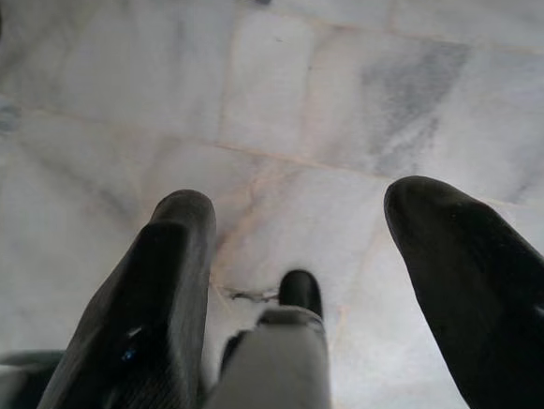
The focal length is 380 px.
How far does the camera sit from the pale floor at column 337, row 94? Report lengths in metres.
about 0.650 metres
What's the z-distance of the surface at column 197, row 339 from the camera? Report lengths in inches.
about 2.8 inches
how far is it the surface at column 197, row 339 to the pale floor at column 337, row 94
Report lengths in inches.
about 24.8 inches
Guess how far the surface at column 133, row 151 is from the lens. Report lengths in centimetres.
about 70.1 centimetres
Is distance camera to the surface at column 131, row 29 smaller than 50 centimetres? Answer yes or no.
no
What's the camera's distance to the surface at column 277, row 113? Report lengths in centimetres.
about 66.1 centimetres
